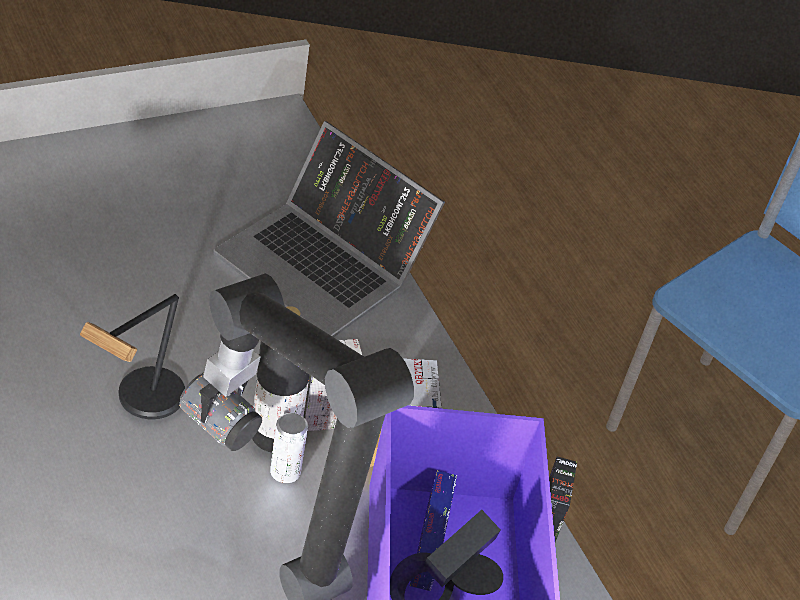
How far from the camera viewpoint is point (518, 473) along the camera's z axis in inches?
92.59

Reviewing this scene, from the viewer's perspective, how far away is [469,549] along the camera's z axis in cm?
206.0

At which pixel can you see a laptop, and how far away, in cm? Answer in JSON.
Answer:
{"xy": [338, 234], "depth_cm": 278.5}

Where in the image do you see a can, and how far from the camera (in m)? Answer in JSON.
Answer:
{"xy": [288, 447], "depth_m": 2.287}

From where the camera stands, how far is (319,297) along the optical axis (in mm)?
2668

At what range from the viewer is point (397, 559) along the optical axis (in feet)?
7.490

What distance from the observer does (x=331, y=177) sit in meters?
2.779

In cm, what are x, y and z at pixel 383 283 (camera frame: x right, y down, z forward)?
(-3.3, -3.3, 272.0)

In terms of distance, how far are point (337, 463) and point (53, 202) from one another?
4.054 ft

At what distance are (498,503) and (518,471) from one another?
83 mm

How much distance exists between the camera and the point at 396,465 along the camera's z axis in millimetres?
2337

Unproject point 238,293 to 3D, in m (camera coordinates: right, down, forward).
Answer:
(-0.229, -0.009, 1.942)

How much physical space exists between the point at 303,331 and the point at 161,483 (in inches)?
25.66

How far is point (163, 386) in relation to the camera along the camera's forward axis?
244.9cm

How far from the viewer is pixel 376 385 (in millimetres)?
1652

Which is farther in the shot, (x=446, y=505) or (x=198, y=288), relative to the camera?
(x=198, y=288)

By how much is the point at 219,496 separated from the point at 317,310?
1.544 ft

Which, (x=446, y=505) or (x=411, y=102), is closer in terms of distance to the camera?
(x=446, y=505)
